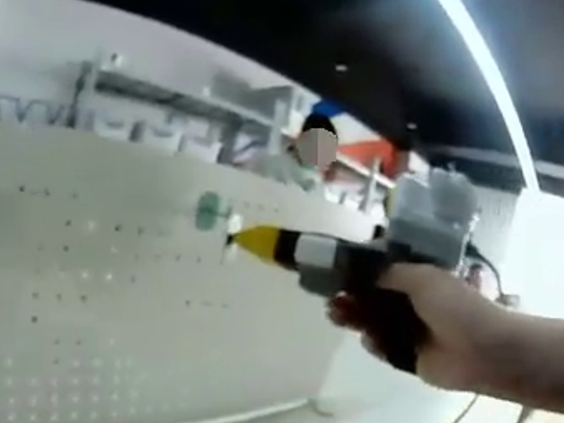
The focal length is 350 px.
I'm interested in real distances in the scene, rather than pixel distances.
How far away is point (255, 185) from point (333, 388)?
513 mm

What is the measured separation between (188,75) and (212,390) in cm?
291.7

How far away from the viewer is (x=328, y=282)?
0.837ft

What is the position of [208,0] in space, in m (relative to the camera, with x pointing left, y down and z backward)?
(0.470, -1.699, -2.422)

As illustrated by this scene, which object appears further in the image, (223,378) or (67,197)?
(223,378)

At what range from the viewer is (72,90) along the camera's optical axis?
2256 millimetres

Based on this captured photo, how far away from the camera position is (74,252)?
0.299m

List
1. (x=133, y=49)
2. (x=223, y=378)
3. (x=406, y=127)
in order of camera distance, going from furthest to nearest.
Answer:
1. (x=406, y=127)
2. (x=133, y=49)
3. (x=223, y=378)

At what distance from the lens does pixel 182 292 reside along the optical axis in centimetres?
39.0

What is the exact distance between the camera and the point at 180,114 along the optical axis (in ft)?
9.298

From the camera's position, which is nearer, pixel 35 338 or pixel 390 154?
pixel 35 338

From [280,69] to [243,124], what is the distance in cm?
88.0

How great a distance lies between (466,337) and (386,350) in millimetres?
73

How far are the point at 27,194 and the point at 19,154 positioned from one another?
0.039 meters

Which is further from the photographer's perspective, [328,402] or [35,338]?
[328,402]

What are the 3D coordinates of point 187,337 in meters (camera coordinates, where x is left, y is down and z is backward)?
(0.115, 0.153, -0.403)

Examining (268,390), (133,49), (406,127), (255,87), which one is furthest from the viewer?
(406,127)

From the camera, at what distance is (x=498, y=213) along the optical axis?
491.5 centimetres

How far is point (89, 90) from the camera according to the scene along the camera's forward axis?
1.871m

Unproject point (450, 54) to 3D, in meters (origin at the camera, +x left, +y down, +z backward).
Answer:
(-1.524, -1.422, -2.657)

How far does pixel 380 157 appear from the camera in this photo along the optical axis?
14.796ft

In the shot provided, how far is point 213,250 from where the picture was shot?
412 millimetres

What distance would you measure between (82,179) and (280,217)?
0.261 m
